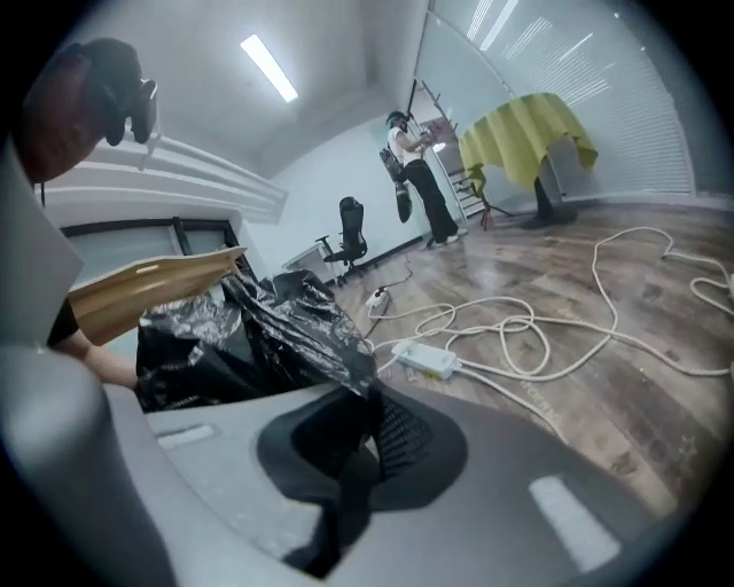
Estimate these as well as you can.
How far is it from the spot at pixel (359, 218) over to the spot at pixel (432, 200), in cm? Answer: 104.1
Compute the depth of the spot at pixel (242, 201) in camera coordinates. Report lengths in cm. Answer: 228.3
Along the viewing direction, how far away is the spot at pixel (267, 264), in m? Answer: 2.506
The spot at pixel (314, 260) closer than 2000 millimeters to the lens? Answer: No
